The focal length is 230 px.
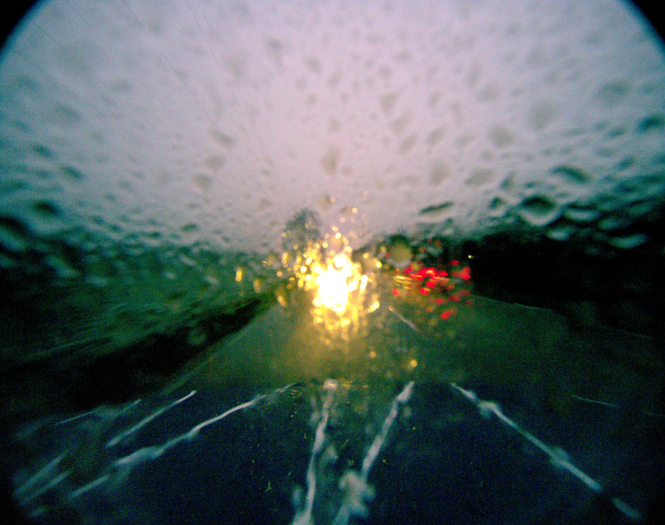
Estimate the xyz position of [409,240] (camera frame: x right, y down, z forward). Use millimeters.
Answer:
(11137, -3628, 34319)

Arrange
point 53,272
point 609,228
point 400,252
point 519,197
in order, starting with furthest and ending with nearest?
point 400,252, point 519,197, point 609,228, point 53,272

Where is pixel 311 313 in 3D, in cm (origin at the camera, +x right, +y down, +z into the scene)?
(-73, 160, 782)

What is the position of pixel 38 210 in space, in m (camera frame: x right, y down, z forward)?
(-5.82, -1.07, 4.61)

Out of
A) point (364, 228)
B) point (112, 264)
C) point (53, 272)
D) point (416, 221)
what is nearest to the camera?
point (364, 228)

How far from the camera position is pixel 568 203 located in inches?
397

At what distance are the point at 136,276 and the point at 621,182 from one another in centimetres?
8779

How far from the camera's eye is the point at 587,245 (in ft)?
30.6

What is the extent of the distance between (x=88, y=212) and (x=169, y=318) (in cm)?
1347

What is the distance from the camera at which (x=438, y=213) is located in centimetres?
3249

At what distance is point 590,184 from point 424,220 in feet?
84.6

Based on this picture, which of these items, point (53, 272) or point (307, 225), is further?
point (307, 225)

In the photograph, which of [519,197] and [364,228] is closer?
[364,228]

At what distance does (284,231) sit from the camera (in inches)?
1603

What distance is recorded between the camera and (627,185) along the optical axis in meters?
7.87

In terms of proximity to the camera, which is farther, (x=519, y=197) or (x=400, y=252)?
(x=400, y=252)

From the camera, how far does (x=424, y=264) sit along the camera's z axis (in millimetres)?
25929

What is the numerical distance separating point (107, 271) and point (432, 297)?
334 inches

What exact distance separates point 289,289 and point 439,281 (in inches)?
383

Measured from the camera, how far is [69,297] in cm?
460

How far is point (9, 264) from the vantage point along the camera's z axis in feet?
12.8

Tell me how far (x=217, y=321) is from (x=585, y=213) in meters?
14.5

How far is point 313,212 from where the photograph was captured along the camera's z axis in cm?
4143
